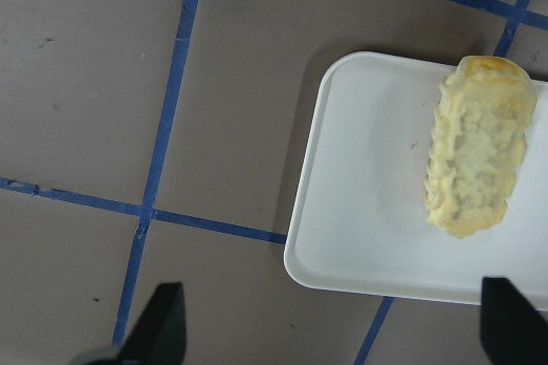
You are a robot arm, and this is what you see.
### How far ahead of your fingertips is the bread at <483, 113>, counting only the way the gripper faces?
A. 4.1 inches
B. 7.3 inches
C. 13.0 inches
B

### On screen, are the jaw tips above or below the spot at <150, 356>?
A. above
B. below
A

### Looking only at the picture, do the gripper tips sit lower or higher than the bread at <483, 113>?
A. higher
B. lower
B

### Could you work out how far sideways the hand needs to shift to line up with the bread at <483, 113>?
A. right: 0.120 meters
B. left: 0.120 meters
A

